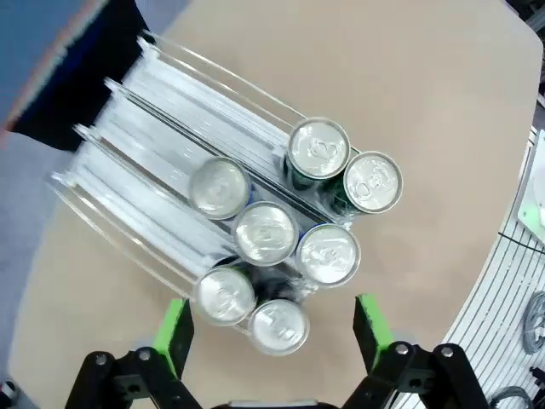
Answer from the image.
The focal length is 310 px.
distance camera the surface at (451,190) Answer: Approximately 38.6 cm
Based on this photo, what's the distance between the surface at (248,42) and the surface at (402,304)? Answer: Approximately 42.6 cm
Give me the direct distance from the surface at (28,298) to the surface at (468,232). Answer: Approximately 70.8 cm
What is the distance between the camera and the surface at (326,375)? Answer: Approximately 37.3 cm
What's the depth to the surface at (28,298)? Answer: Approximately 38.1 cm
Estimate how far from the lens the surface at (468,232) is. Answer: Approximately 38.2 cm
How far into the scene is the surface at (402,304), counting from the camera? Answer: Approximately 37.7 cm
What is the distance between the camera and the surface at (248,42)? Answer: Approximately 39.6 cm
